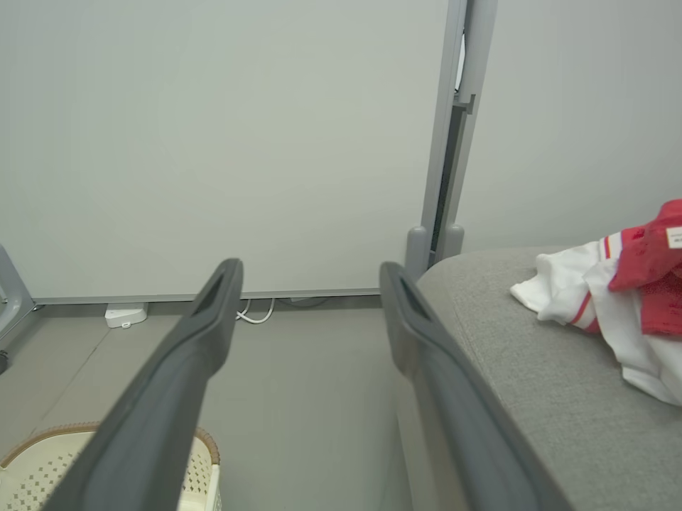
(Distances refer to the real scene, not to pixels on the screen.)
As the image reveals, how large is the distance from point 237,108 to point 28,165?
0.437m

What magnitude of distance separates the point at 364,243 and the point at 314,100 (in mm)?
310

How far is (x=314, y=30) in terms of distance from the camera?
0.550 meters

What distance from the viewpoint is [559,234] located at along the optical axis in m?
0.783

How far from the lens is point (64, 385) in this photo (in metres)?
0.669

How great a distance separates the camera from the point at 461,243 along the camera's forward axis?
780mm

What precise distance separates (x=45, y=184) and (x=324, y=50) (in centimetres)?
60.8

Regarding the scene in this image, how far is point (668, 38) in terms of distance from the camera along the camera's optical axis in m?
0.575

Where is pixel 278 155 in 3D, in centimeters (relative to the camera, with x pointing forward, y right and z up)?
(65.0, -11.9, 19.0)

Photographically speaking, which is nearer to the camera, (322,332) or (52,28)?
(52,28)

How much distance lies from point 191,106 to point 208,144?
0.070 m

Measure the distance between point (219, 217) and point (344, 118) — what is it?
0.321m

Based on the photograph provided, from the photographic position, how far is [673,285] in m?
0.255

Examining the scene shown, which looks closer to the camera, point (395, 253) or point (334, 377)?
point (334, 377)

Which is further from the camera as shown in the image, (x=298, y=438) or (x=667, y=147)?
(x=667, y=147)

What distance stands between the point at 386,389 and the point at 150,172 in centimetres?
62.7

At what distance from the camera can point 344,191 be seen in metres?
0.699

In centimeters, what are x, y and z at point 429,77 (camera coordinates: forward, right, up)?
(60.2, 15.1, 30.5)

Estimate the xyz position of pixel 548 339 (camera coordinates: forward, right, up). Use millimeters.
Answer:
(315, 181, -74)

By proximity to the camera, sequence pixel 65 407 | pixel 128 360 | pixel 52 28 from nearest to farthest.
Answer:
pixel 52 28 < pixel 65 407 < pixel 128 360

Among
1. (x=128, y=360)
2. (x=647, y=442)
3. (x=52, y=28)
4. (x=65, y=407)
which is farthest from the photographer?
(x=128, y=360)

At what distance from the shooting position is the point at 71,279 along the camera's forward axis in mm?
765

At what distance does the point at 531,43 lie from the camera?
57.9cm
